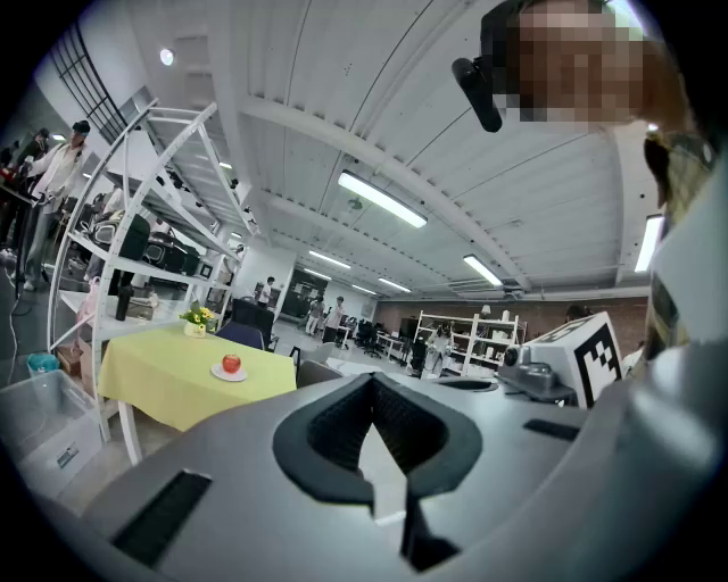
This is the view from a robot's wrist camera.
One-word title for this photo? Workshop
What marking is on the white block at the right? A black and white square-grid marker
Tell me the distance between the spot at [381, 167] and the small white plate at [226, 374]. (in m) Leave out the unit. 2.1
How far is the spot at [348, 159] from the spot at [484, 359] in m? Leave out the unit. 4.4
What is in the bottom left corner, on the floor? A clear plastic storage bin
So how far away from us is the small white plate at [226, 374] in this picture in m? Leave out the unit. 0.5
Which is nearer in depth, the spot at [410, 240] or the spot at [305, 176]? spot at [305, 176]
